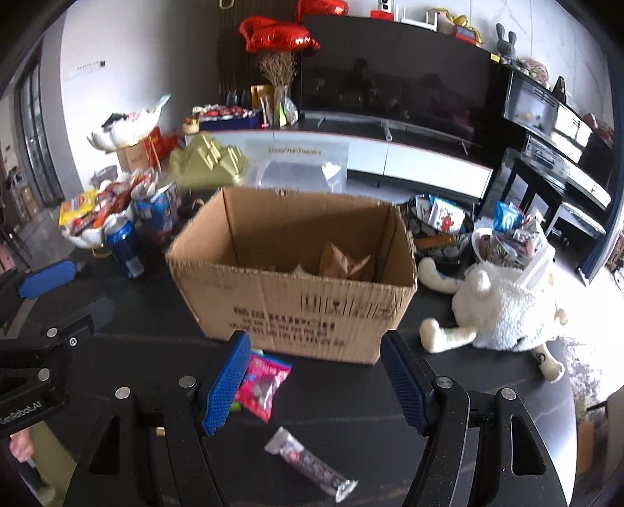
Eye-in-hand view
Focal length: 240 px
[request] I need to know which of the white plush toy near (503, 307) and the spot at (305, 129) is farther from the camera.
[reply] The spot at (305, 129).
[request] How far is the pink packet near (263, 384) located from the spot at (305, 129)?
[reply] 133.2 centimetres.
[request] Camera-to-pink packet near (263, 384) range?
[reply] 24.8 centimetres.
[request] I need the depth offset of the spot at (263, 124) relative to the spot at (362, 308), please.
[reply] 105.2 centimetres.
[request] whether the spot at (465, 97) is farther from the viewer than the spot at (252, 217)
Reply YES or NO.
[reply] YES.
